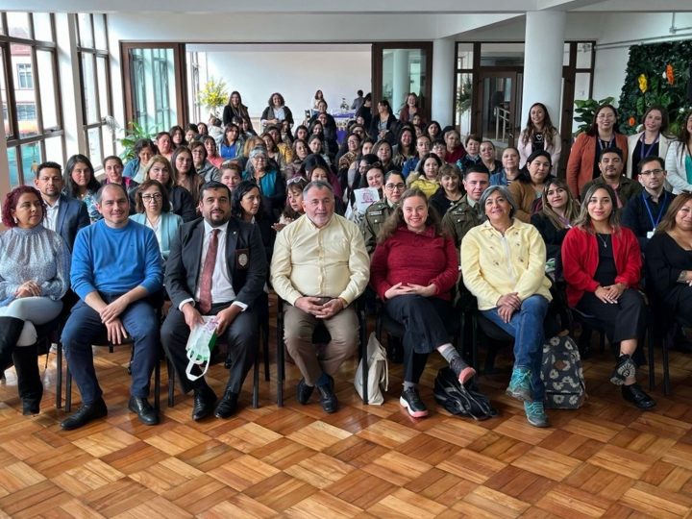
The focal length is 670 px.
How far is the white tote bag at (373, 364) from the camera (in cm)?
363.1
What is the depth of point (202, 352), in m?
3.389
